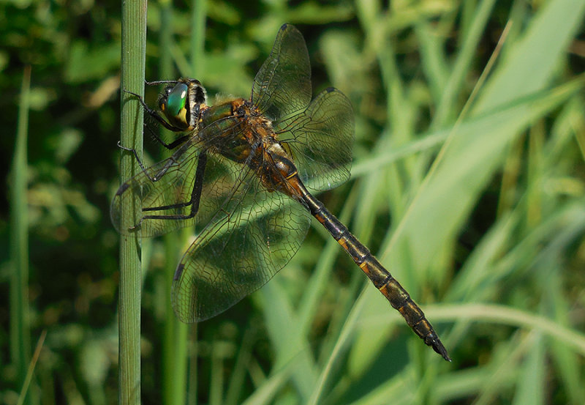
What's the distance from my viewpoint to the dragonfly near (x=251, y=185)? around 105 mm
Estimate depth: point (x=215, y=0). around 137 mm
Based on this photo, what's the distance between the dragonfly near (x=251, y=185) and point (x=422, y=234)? around 31 mm
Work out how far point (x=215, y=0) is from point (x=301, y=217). around 49 mm
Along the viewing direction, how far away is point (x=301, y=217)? around 109 mm
